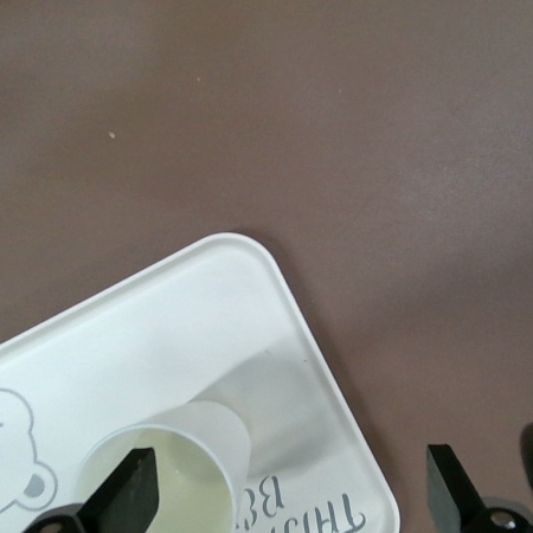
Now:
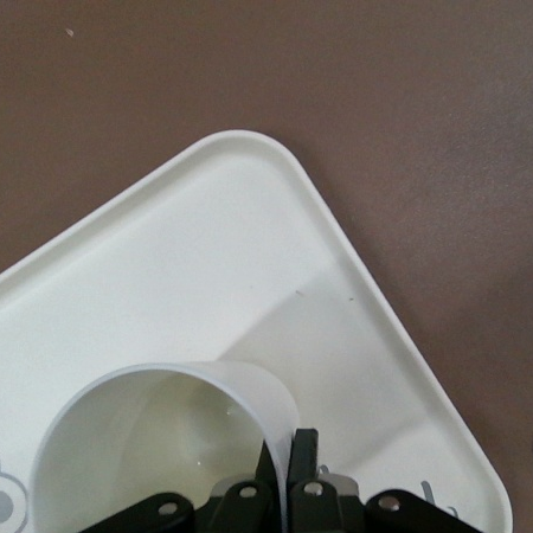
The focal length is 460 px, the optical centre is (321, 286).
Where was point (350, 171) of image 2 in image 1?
[312, 266]
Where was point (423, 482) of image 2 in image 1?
[343, 494]
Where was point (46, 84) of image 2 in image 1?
[90, 174]
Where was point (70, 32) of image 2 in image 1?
[112, 135]
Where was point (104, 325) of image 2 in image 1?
[122, 361]
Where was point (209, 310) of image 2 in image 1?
[200, 358]
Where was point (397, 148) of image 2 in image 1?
[348, 253]
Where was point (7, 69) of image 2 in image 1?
[61, 158]
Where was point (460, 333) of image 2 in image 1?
[380, 392]
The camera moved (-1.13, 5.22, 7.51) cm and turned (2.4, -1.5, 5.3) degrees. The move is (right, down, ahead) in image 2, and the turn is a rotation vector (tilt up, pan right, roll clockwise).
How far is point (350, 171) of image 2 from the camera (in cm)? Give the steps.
In image 1: (312, 266)
Lens distortion: small
With the camera's turn undone = (312, 266) rotated by (-2.4, 1.5, -5.3) degrees = (323, 286)
Parallax in y = 286 - 171 = 115 px
Pixels from centre = 286 - 286 = 0 px
Depth = (focal length * move down - pixels from centre * move ahead) / parallax = (460 * 5.22 - 0 * 7.51) / 115 = (2401.2 - 0) / 115 = 2401.2 / 115 = 20.9 cm
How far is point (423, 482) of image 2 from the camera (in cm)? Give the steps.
In image 1: (343, 494)
Lens distortion: small
With the camera's turn undone = (343, 494) rotated by (-2.4, 1.5, -5.3) degrees = (376, 515)
Parallax in x = 376 - 423 = -47 px
Pixels from centre = 376 - 321 = 55 px
Depth = (focal length * move right - pixels from centre * move ahead) / parallax = (460 * (-1.13) - 55 * 7.51) / (-47) = (-519.8 - 413.05) / (-47) = -932.85 / (-47) = 19.8 cm
